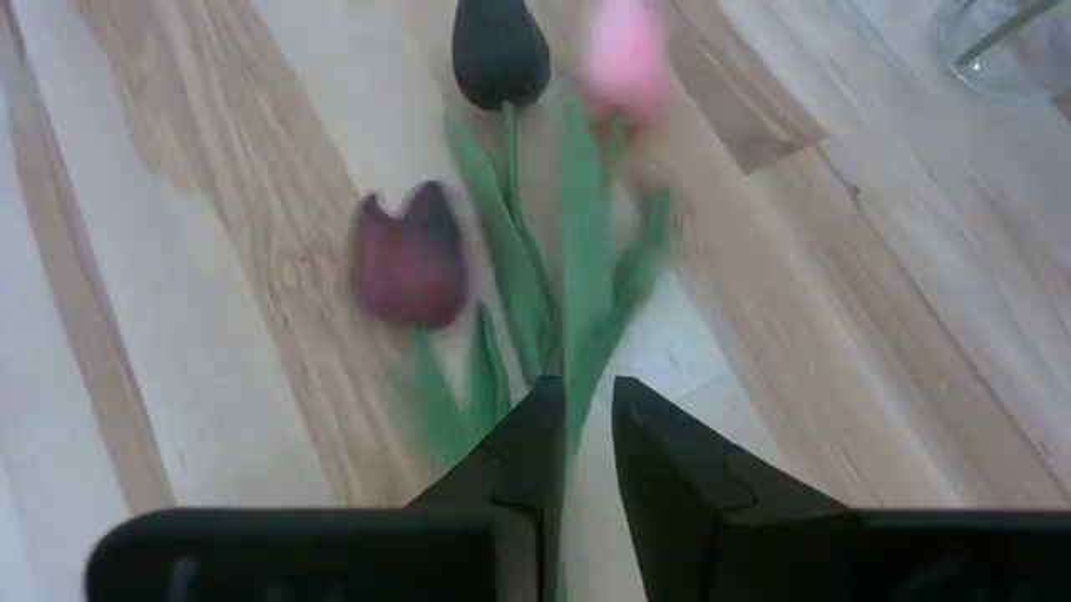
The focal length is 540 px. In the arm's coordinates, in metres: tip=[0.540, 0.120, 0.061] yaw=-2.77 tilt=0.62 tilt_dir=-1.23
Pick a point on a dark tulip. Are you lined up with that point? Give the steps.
Dark tulip: at (499, 42)
Going straight down, the gripper lands at: (565, 415)
Offset right in the image ≈ -0.022 m
Offset up in the image ≈ 0.120 m
Image right, in the arm's axes = (cos(yaw), sin(yaw)) = (cos(-2.77), sin(-2.77)) = (-0.932, -0.363)
Image up, in the arm's axes = (-sin(yaw), cos(yaw)) = (0.363, -0.932)
Move = offset right × image right + offset up × image up = -0.022 × (-0.932, -0.363) + 0.120 × (0.363, -0.932) = (0.064, -0.104) m
New position = tip + move = (0.540, 0.120) + (0.064, -0.104) = (0.604, 0.016) m
Length of the move = √(0.064² + (-0.104)²) = 0.122 m
Lined up (within 0.02 m)? 0.122 ≥ 0.02, so no
